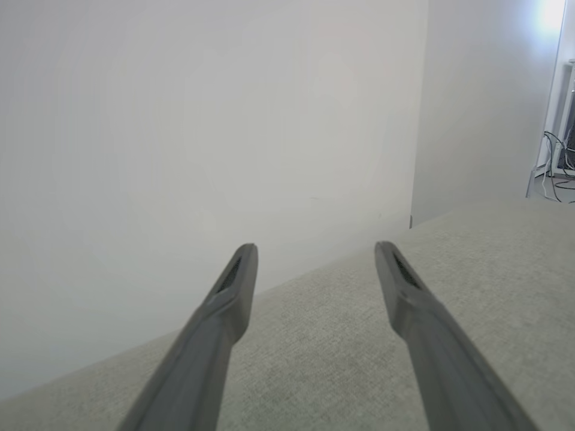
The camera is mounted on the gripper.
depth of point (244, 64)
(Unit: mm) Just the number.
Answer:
338
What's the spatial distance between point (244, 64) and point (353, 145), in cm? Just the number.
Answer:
21.4
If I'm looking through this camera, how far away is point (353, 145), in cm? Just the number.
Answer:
47.2
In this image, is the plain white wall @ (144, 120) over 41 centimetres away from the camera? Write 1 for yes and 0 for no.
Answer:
0
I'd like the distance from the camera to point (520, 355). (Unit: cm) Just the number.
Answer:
15.7
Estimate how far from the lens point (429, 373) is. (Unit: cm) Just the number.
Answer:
6.3
